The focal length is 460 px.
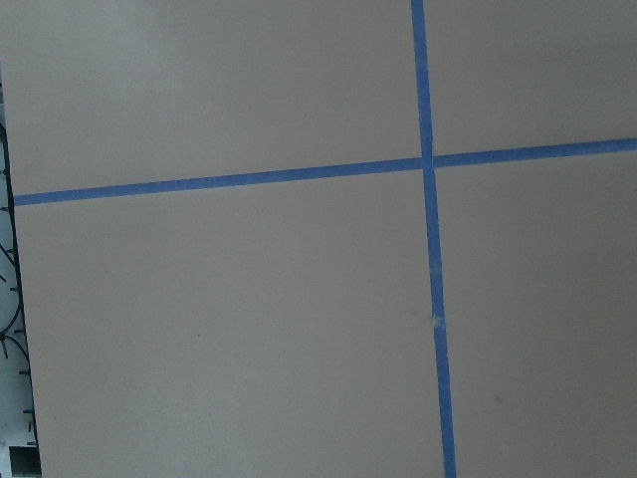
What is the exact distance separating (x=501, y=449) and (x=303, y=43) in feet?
1.26

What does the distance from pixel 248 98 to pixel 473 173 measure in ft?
0.67

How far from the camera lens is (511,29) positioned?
0.37 m

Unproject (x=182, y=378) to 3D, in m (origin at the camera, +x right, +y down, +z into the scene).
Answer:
(-0.128, 0.128, 0.433)

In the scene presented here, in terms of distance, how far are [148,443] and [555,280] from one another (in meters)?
0.40

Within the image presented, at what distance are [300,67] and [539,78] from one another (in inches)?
7.69

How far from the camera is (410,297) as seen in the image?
0.39 m

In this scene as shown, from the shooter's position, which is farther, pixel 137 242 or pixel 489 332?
pixel 137 242

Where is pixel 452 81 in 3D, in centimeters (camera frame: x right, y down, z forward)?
(10.9, -13.1, 37.8)

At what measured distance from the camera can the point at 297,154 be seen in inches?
15.87

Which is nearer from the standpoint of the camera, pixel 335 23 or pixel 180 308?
pixel 335 23

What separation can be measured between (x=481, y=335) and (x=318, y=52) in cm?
27.5

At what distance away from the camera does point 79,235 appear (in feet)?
1.45

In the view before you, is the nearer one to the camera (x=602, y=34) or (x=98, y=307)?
(x=602, y=34)

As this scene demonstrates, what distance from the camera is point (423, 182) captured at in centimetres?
38.7

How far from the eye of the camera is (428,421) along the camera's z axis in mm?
397

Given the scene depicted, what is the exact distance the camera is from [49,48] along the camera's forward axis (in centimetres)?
43.7

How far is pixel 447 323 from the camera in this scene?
1.279 ft

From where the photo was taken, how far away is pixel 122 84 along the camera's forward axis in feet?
1.40

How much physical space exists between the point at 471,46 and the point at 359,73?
9.2 centimetres

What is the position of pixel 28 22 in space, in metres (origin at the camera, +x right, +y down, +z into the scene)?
(-0.277, -0.209, 0.439)
